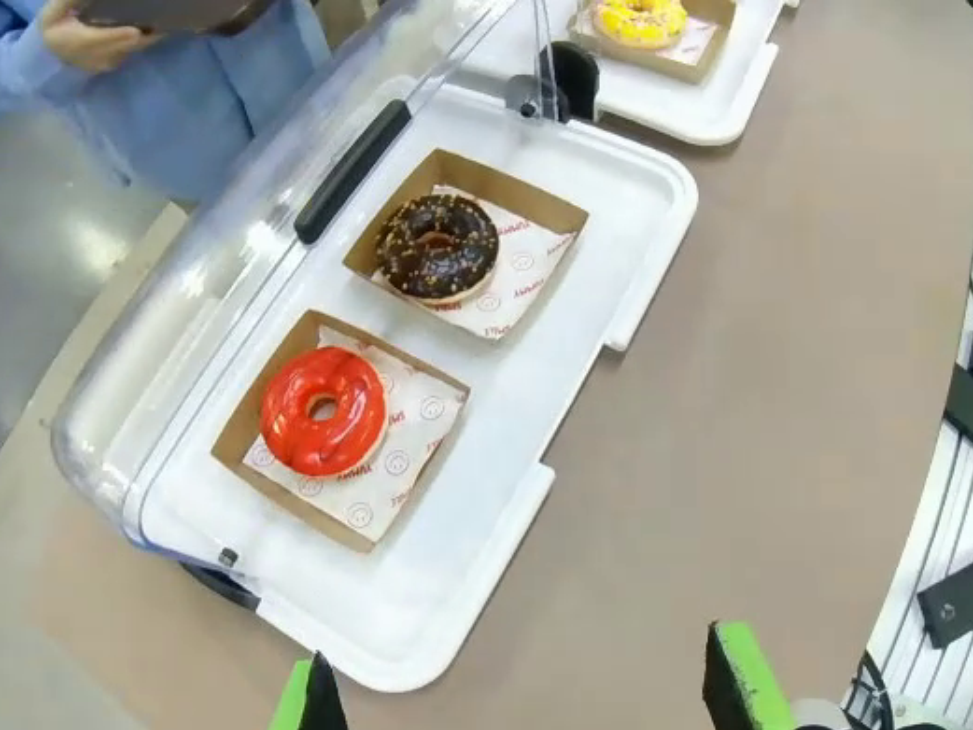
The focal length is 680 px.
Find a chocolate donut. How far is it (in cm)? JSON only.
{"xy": [437, 243], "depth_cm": 49.1}
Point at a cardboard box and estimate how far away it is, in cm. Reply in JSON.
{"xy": [239, 434], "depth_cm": 46.7}
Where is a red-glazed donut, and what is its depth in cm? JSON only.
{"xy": [335, 447], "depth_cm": 44.5}
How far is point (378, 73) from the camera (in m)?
0.352
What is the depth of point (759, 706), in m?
0.103
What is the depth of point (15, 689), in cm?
133.9
